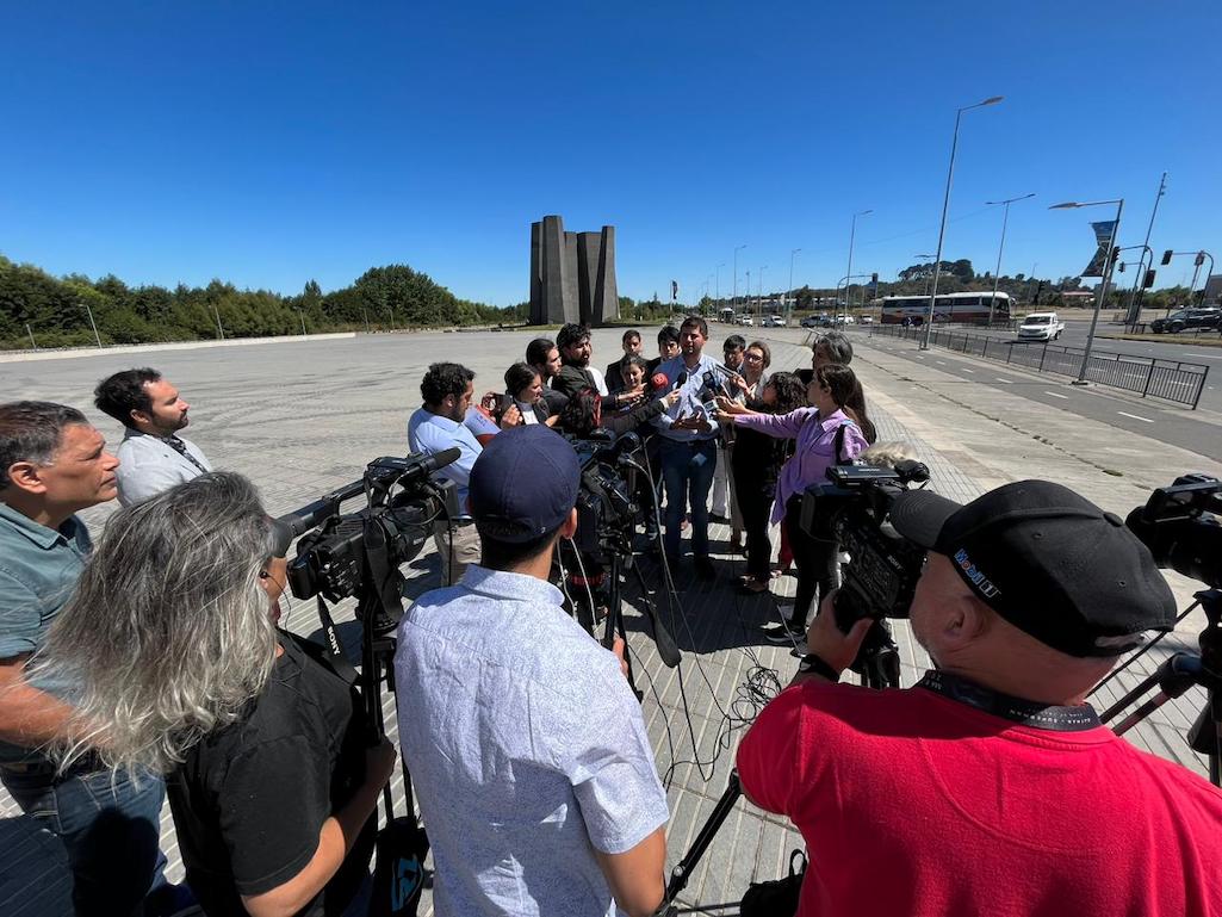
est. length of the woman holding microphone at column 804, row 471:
1.61 metres
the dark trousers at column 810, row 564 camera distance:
3.82 metres
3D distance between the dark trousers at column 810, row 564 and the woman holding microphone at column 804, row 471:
0.59 metres
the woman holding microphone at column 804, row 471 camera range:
3.67 metres
